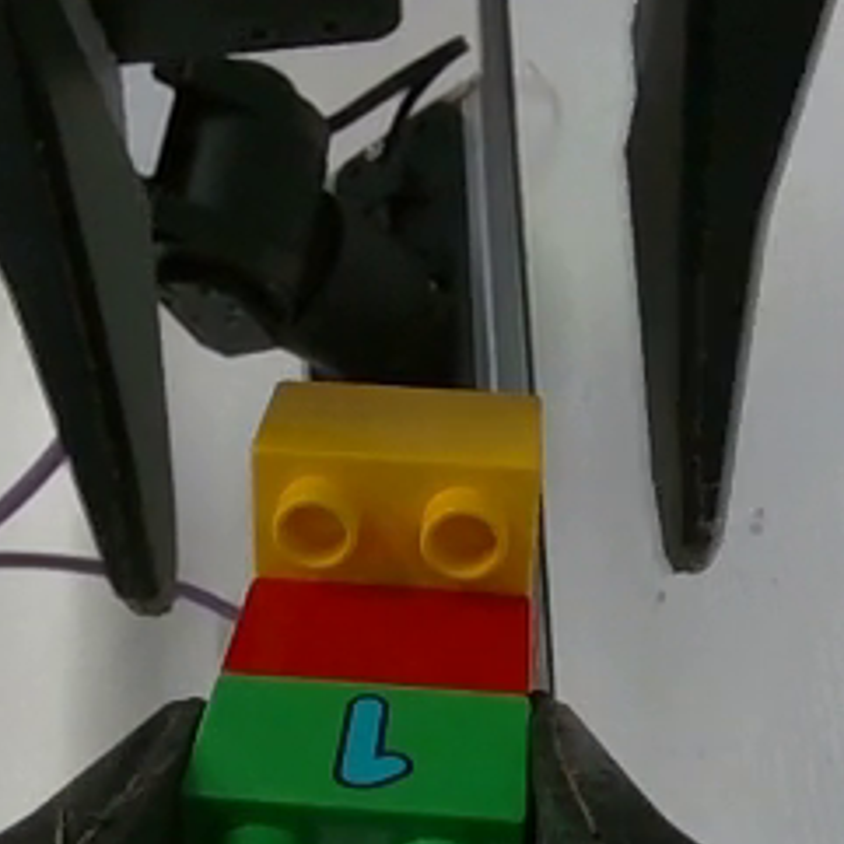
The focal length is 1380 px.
1. For grasp planning: is the width of the yellow block near (379, 485) more than 0.067 metres?
No.
2. In the image, does the yellow block near (379, 485) appear up or down from the green block near (358, 810)?
Up.
